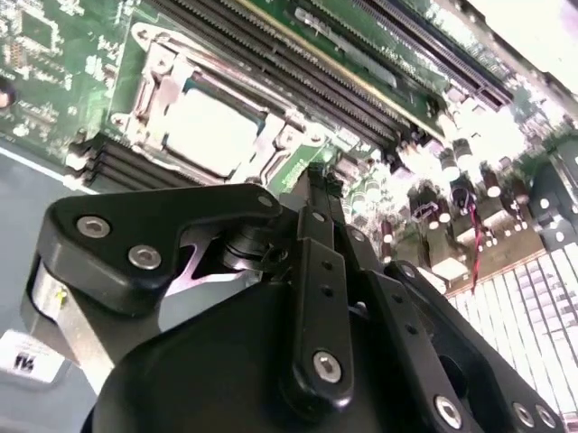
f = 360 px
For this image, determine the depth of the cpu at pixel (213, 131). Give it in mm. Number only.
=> 184
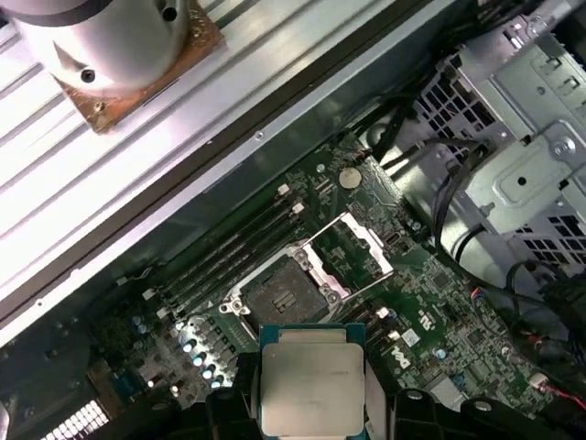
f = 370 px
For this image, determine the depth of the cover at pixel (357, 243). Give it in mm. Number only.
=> 329
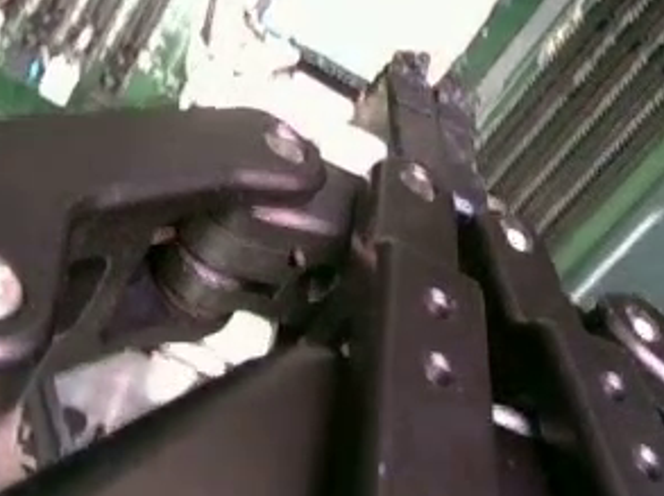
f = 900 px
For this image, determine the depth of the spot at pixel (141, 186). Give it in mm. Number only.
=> 92
